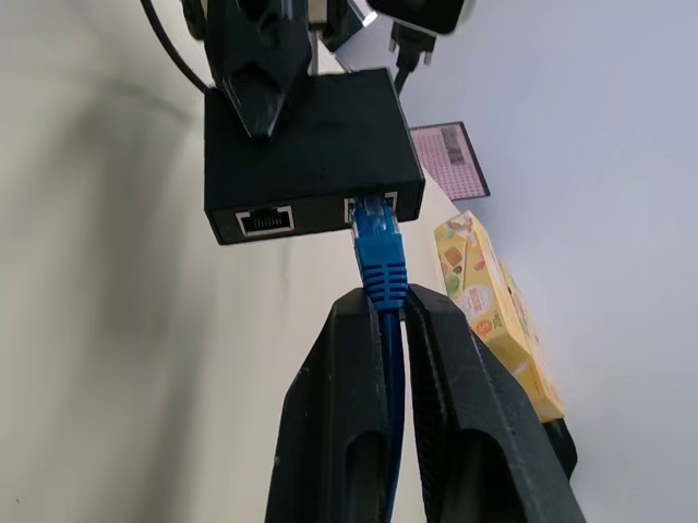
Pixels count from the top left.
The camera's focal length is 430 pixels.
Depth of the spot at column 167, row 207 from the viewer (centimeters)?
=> 22.7 centimeters.
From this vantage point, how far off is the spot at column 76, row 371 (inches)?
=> 6.1 inches.
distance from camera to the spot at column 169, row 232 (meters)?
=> 0.220 meters.
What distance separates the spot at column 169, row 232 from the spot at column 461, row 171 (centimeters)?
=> 91.3 centimeters.
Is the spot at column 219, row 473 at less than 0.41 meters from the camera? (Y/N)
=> Y.
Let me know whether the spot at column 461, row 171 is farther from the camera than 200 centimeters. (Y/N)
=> N.
